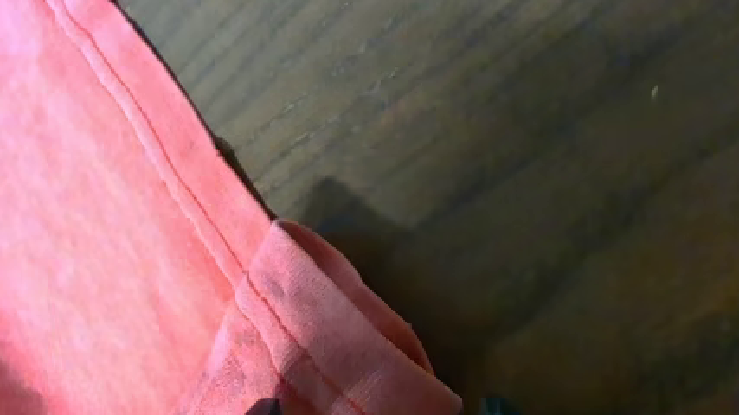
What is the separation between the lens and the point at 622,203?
9.2 cm

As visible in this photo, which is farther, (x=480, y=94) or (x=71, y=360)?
(x=71, y=360)

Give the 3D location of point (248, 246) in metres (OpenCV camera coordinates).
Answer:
(-0.028, 0.009, 0.131)

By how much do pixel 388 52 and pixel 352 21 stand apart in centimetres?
1.2

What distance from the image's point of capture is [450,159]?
10.9cm

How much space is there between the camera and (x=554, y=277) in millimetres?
97

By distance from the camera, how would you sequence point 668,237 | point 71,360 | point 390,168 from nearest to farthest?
point 668,237
point 390,168
point 71,360

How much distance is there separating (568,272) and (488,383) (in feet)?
0.082

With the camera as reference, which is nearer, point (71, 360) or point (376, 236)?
point (376, 236)

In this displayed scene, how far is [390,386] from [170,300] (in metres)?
0.074

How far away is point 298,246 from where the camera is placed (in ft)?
0.343

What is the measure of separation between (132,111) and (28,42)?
60 millimetres

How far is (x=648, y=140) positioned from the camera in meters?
0.091

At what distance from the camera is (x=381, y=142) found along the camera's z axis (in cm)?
11.7

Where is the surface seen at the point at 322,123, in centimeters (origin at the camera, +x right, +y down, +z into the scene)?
(-1.0, -1.8, 12.5)

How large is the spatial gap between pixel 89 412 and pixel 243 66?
0.104 m

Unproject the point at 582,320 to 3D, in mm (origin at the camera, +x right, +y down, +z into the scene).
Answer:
(36, 19, 94)

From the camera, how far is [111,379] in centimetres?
15.1

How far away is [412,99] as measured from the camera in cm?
11.4

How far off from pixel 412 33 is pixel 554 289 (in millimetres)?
58

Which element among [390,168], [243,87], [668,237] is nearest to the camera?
[668,237]

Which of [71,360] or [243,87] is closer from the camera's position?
[243,87]

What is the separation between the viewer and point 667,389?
0.283 ft
